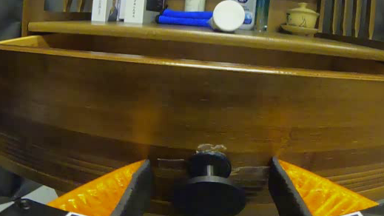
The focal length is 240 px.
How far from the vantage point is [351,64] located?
293 millimetres

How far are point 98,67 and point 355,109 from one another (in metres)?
0.159

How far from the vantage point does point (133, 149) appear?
15.0 cm

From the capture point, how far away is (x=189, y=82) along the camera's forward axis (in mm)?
128

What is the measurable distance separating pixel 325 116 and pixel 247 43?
5.89 inches

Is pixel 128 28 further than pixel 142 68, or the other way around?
pixel 128 28

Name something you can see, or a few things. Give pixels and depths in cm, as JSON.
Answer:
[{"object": "lidded cup", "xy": [303, 18], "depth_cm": 43.2}, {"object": "wooden drawer", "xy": [209, 105], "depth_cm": 13.3}, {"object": "blue folded cloth", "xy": [184, 14], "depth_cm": 41.1}, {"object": "teal bottle", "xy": [263, 1], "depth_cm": 44.3}]

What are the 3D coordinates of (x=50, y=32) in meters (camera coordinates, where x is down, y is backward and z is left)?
(-0.110, -0.284, 0.204)

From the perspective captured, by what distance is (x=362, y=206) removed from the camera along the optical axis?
0.266 feet

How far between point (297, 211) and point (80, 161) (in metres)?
0.142

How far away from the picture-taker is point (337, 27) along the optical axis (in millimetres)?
423

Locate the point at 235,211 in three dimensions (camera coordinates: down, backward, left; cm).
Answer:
(7.0, -12.8, -2.3)

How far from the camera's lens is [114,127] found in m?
0.144

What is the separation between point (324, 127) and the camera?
136mm

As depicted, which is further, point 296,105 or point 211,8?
point 211,8

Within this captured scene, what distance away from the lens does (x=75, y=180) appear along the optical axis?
0.168 meters

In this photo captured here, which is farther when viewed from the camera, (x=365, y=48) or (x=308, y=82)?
(x=365, y=48)

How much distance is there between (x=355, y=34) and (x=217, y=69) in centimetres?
38.6
